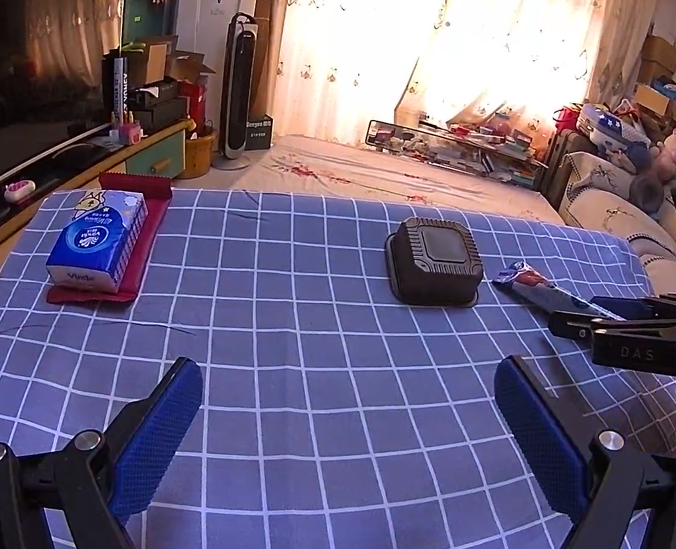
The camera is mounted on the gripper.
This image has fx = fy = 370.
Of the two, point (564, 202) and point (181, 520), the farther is point (564, 202).
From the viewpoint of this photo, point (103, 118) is 138.1 cm away.
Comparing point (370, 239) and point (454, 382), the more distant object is point (370, 239).
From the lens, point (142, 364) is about 17.4 cm away.
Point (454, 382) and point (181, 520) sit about 15.9 cm from each other.
